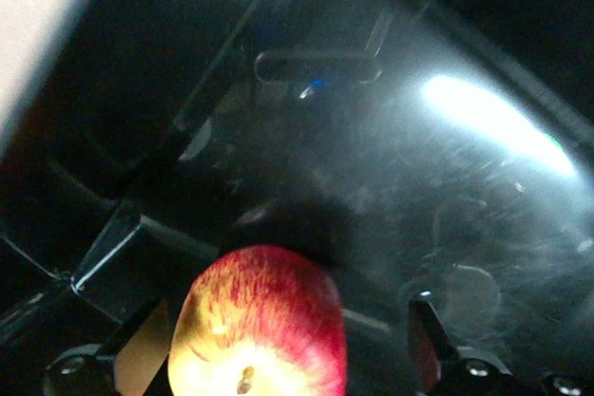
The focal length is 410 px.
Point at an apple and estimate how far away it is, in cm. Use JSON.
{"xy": [257, 353], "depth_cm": 12.8}
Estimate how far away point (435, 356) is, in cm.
11.7
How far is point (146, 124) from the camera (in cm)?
18.3
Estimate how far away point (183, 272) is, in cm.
20.3
